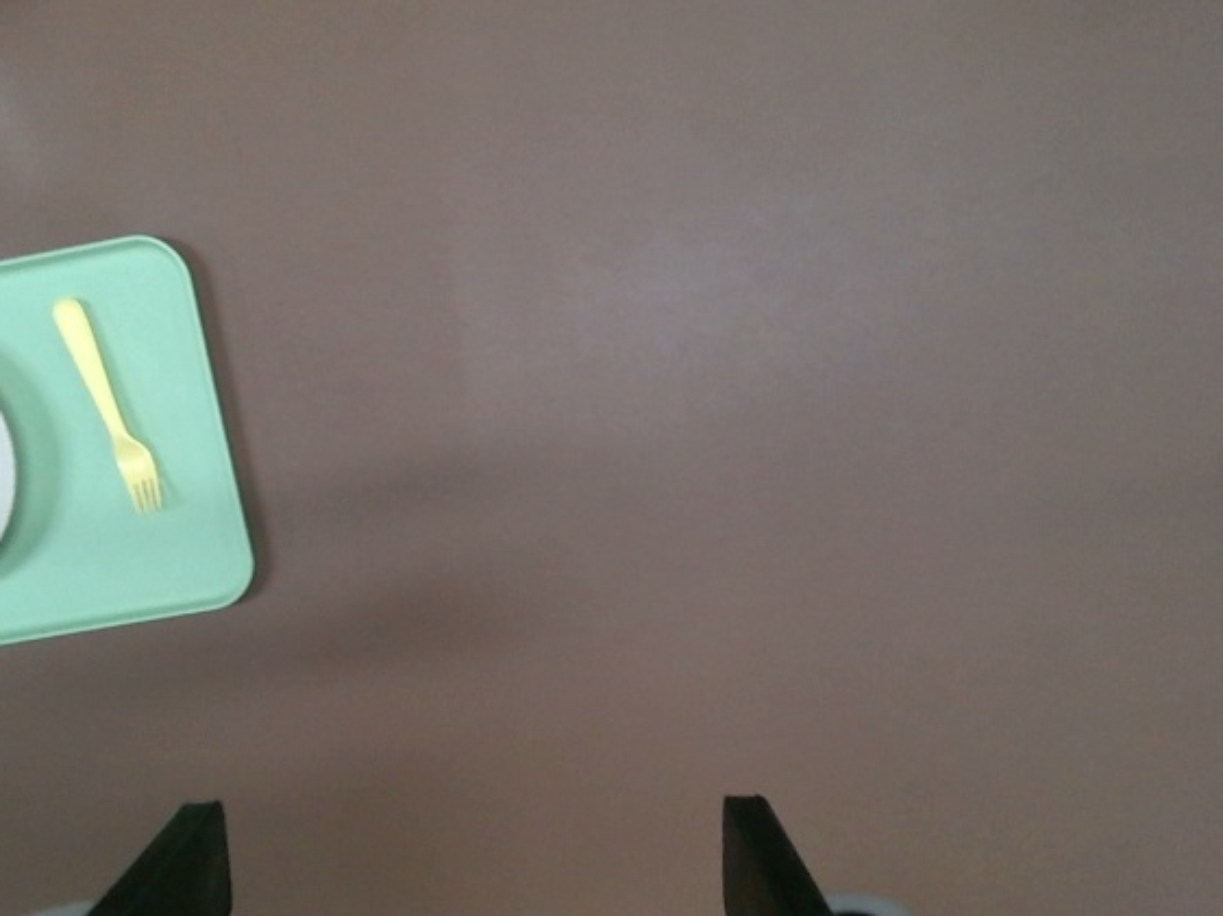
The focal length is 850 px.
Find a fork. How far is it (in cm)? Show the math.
Position in the image: (138, 466)
Edges: (64, 298), (156, 510)
Size in pixels = sqrt((156 - 64)^2 + (510 - 298)^2) = 231 px
Actual size: about 15.9 cm
Depth = focal length * actual size / size in pixels = 850 * 15.9 / 231 = 58.5 cm
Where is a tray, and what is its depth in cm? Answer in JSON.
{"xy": [83, 564], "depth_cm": 61.4}
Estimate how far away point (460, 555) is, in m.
0.607
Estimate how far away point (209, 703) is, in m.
0.630
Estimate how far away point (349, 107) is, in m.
0.563
